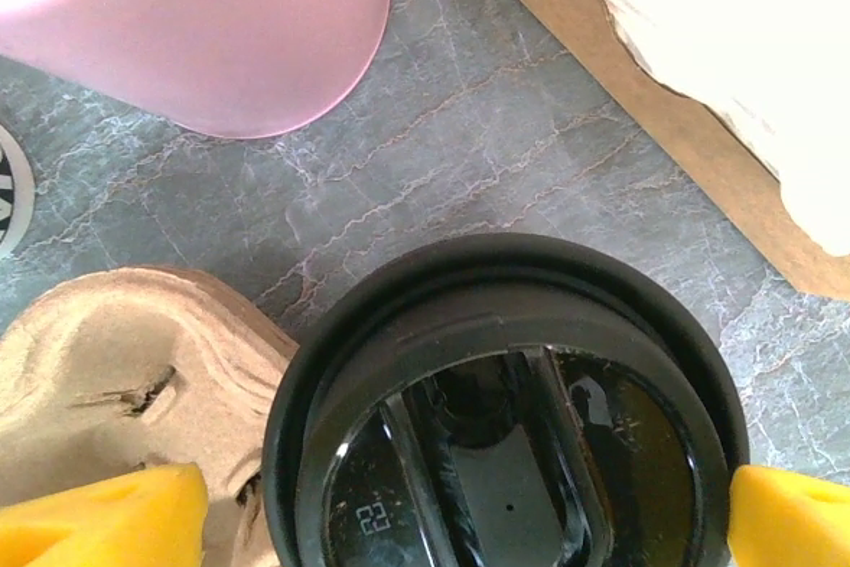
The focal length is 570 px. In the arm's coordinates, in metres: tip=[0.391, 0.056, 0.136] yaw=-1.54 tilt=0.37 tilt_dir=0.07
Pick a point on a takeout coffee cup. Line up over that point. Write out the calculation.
Takeout coffee cup: pixel (505, 432)
Where the gripper would land: (470, 488)
Error right in the picture ~ 0.005 m
Error up in the picture ~ 0.010 m
Picture right, in the arm's axes = (cos(yaw), sin(yaw)) = (cos(-1.54), sin(-1.54)) = (0.031, -1.000)
Picture up, in the arm's axes = (-sin(yaw), cos(yaw)) = (1.000, 0.031)
Move = error right * picture right + error up * picture up = 0.005 * (0.031, -1.000) + 0.010 * (1.000, 0.031) = (0.010, -0.005) m
New position = tip + move = (0.391, 0.056) + (0.010, -0.005) = (0.401, 0.051) m
Length of the move = sqrt(0.010**2 + (-0.005)**2) = 0.011 m
Lined up before moving (within 0.02 m)? 0.011 < 0.02, so yes
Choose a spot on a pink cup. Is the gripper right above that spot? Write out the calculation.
Pink cup: pixel (218, 26)
Where the gripper would land: (470, 488)
Error right in the picture ~ -0.051 m
Error up in the picture ~ 0.085 m
Picture right, in the arm's axes = (cos(yaw), sin(yaw)) = (cos(-1.54), sin(-1.54)) = (0.031, -1.000)
Picture up, in the arm's axes = (-sin(yaw), cos(yaw)) = (1.000, 0.031)
Move = error right * picture right + error up * picture up = -0.051 * (0.031, -1.000) + 0.085 * (1.000, 0.031) = (0.083, 0.054) m
New position = tip + move = (0.391, 0.056) + (0.083, 0.054) = (0.474, 0.110) m
Length of the move = sqrt(0.083**2 + 0.054**2) = 0.099 m
Lined up (within 0.02 m)? 0.099 >= 0.02, so no
